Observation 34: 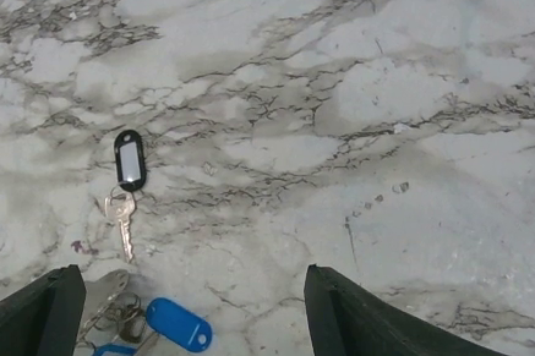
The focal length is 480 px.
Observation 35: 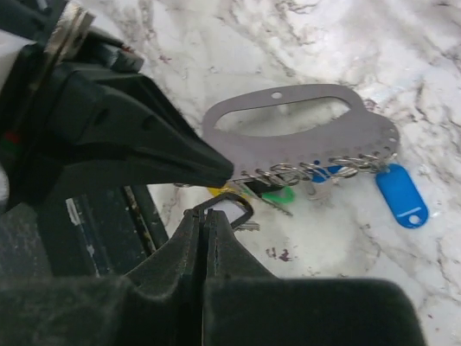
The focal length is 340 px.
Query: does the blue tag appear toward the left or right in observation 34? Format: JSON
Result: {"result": "left"}
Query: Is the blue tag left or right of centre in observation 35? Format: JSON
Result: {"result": "right"}
